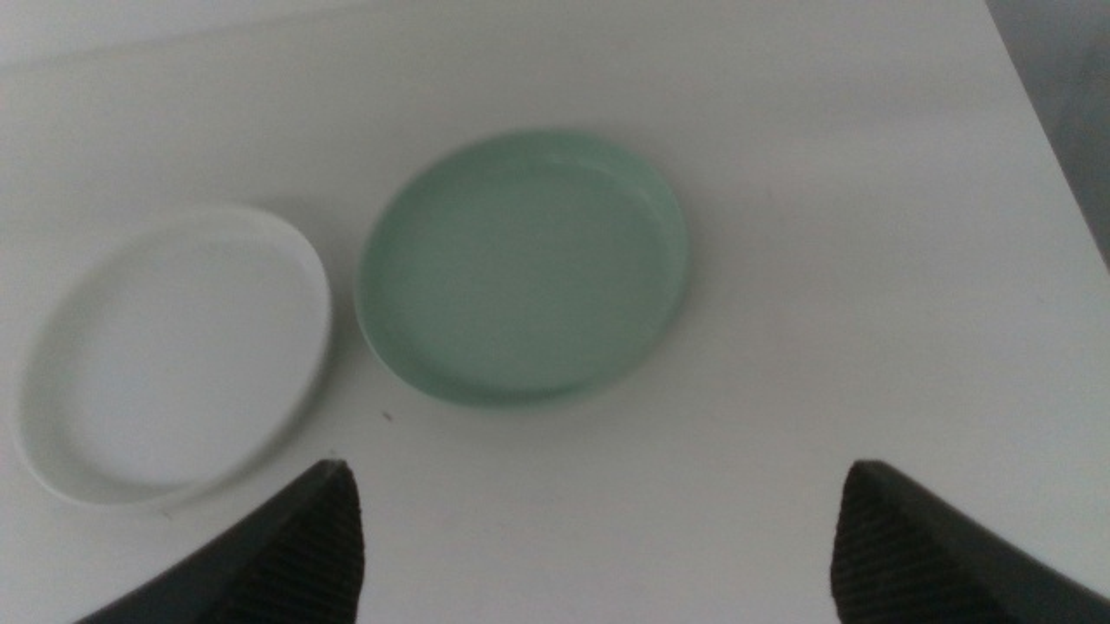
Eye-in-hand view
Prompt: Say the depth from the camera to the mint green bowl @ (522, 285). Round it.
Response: The camera is 43 centimeters from the mint green bowl @ (522, 285).

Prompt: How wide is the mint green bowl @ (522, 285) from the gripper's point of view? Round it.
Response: Around 18 centimeters across.

